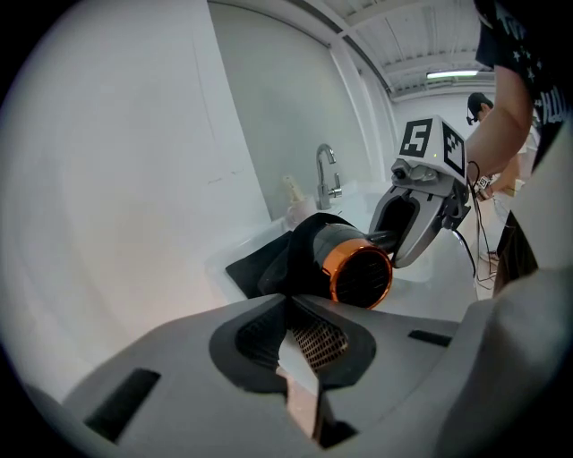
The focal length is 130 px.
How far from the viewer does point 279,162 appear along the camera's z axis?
0.614 metres

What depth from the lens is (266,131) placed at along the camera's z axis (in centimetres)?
55.3

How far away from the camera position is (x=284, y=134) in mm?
615

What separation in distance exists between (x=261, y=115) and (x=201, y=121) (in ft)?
1.179

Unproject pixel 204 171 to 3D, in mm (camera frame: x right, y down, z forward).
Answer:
(-221, -154, 317)

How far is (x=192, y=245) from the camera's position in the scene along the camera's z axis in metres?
0.317

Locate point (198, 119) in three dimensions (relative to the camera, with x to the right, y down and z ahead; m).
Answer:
(-0.246, -0.305, 0.276)

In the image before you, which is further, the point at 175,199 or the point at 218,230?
the point at 218,230

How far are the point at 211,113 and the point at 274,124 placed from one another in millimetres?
368

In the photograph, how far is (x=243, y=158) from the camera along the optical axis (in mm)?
380

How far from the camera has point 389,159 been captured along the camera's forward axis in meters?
1.558

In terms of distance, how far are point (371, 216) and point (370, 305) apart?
72.0 cm

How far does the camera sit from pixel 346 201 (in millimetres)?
614

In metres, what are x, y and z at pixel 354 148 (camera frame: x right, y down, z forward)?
(0.612, -0.721, 1.050)

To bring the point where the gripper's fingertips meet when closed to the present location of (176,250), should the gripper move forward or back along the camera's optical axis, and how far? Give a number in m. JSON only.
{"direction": "forward", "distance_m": 0.183}

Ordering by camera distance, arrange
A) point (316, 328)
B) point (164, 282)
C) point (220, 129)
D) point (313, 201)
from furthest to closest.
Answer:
point (313, 201), point (220, 129), point (164, 282), point (316, 328)

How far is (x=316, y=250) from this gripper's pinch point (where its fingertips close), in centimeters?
3.9

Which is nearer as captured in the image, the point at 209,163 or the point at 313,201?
the point at 209,163

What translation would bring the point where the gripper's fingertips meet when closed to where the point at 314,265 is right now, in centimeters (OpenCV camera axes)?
(1.6, -2.1, 0.4)

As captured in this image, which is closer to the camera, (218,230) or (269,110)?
(218,230)

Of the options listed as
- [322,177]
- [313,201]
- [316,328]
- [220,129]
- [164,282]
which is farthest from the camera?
[322,177]

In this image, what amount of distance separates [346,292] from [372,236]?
9.5 centimetres

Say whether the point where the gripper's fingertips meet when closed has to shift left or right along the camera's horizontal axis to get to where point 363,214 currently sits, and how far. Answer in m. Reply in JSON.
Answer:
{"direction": "right", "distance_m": 0.421}

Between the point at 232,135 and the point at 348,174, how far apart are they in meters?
0.941

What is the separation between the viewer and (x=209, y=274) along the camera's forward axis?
34.3cm

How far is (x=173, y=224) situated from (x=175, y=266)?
0.357ft

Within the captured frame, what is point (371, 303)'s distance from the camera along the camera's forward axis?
8.7 centimetres
